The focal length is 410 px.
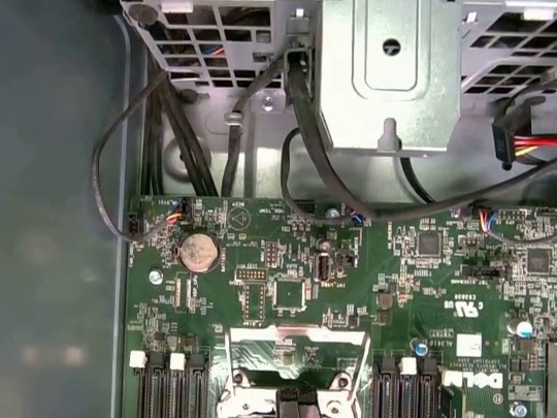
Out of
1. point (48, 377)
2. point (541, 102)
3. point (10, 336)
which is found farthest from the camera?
point (541, 102)

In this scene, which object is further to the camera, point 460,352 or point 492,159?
point 492,159

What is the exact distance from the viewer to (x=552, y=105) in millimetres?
239

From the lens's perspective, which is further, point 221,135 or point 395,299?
point 221,135

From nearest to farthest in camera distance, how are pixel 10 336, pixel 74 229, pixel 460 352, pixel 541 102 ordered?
pixel 10 336
pixel 74 229
pixel 460 352
pixel 541 102

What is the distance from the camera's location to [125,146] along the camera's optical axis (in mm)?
217

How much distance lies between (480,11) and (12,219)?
0.582 feet

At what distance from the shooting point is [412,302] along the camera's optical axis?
0.715 ft

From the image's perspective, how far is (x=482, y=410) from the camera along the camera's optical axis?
0.700 feet

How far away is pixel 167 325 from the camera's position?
21.5 centimetres

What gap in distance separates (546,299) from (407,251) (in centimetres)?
7.8

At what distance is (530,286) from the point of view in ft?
0.719

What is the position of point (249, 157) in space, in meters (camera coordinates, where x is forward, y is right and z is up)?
(0.239, -0.017, 0.030)

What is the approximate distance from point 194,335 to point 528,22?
20.5 centimetres

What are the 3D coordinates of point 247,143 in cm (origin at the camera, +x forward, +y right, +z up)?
(24.0, -1.8, 3.8)

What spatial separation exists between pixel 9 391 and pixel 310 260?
0.473ft

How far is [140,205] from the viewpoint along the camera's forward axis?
221 millimetres

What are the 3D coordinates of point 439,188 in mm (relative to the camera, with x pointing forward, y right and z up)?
(237, 92, 12)

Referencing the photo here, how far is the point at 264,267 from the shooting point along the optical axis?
21.9cm

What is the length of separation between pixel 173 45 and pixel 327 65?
8.0 centimetres

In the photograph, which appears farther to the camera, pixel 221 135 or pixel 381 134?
pixel 221 135

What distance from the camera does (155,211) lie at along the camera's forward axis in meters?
0.221

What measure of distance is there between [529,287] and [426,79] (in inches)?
5.57
